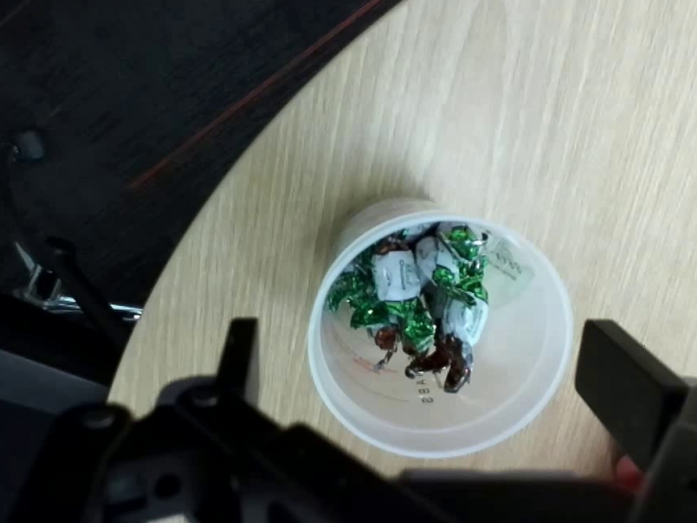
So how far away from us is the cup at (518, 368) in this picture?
25.5 cm.
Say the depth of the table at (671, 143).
32.4 cm.
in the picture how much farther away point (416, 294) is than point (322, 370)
5.0 cm.
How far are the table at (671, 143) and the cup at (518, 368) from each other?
15.9 cm.
